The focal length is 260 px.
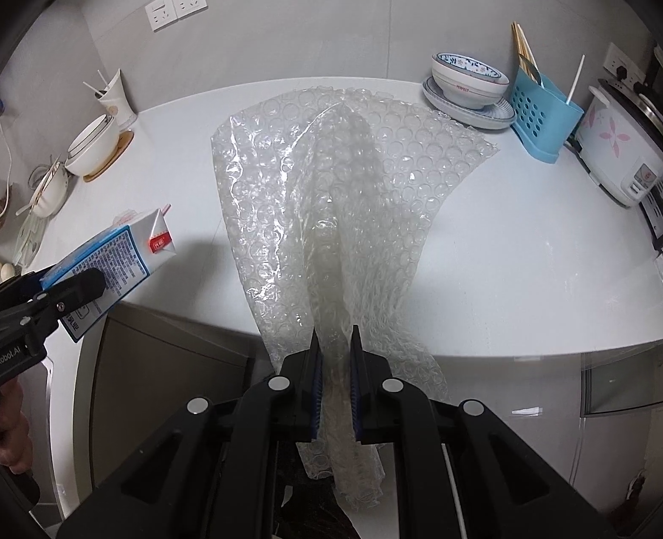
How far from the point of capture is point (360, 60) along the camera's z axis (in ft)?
1.399

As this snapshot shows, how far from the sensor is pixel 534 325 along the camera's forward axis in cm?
21.9

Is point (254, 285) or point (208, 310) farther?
point (208, 310)

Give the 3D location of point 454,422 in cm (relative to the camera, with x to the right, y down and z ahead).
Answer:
(3.7, 4.6, 6.2)

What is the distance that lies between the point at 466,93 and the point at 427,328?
1.290 feet

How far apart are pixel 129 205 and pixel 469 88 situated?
60.9 cm

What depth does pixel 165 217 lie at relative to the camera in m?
0.318

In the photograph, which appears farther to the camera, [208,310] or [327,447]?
[208,310]

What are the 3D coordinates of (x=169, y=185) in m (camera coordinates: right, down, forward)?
(-0.262, -0.134, 0.348)

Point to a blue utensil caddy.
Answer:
[540, 115]

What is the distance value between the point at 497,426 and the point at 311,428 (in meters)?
0.052

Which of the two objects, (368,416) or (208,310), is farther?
(208,310)

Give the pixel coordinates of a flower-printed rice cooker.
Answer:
(620, 142)

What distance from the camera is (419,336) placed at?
22.8cm

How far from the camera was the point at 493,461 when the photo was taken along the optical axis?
4.1 centimetres

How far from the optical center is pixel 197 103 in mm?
487

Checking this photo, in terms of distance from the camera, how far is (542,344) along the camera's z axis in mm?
208

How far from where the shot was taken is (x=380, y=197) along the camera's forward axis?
0.129 m

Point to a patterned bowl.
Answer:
(472, 65)

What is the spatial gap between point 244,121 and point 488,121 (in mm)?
402
